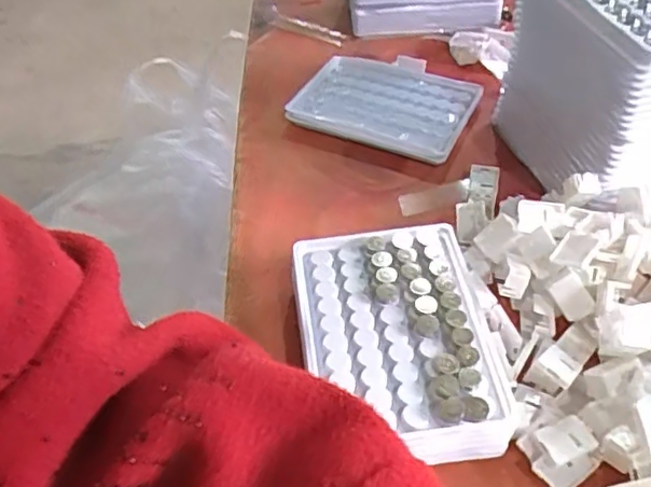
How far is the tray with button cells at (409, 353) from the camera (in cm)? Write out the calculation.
Edge pixels: (430, 224), (430, 464)
True span ≈ 12.7 cm
Span in the image = 464 - 224 = 240 px
Focal length ≈ 650 px
Depth = focal length × true span / span in the image = 650 × 12.7 / 240 = 34.4 cm
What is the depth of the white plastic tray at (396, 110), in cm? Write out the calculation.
Edge pixels: (308, 81), (464, 127)
True span ≈ 12.8 cm
Span in the image = √((464 - 308)² + (127 - 81)²) = 163 px
Depth = focal length × true span / span in the image = 650 × 12.8 / 163 = 51.0 cm
